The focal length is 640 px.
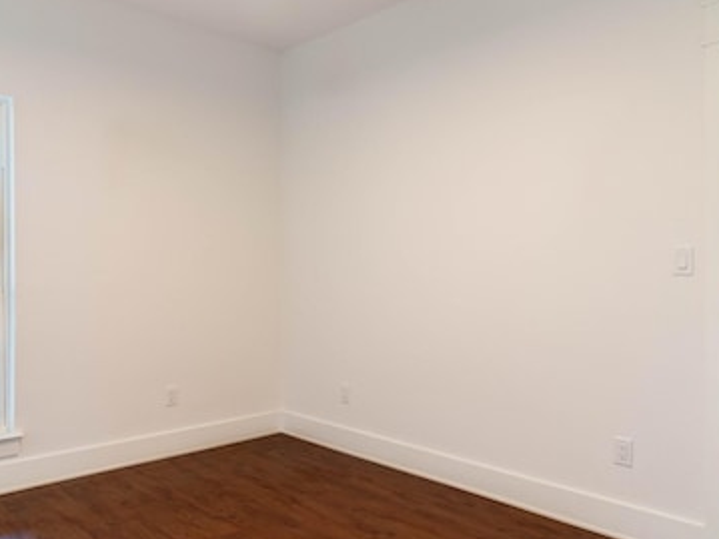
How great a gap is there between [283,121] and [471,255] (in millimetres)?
1923

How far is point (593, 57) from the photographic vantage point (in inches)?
122

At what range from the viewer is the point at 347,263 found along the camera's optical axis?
4237 mm

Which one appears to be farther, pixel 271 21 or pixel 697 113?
pixel 271 21

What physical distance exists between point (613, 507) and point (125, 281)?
2.86 meters

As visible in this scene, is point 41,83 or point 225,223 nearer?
point 41,83

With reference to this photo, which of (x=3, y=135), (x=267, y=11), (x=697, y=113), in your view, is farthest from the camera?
(x=267, y=11)

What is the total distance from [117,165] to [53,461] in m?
1.75

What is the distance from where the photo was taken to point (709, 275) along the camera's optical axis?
2.70m

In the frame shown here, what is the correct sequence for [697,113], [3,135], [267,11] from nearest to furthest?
1. [697,113]
2. [3,135]
3. [267,11]

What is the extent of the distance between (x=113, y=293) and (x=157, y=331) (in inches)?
15.3

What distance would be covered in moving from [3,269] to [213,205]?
1407 millimetres

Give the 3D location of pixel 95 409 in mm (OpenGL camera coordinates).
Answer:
(-1555, -824, -3619)

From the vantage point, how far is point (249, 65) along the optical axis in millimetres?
4509

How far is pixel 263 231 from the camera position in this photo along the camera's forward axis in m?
4.59

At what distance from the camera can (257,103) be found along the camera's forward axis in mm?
4567

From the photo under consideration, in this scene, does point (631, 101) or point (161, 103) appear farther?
point (161, 103)

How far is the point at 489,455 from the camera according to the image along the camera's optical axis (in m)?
3.44

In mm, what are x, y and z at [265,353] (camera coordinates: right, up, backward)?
(-690, -612, -4592)

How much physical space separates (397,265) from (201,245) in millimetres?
1315

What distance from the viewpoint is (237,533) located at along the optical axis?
283 centimetres

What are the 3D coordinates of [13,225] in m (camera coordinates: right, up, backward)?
(-1.87, 0.24, -3.31)

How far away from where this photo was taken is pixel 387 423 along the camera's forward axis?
13.0 ft
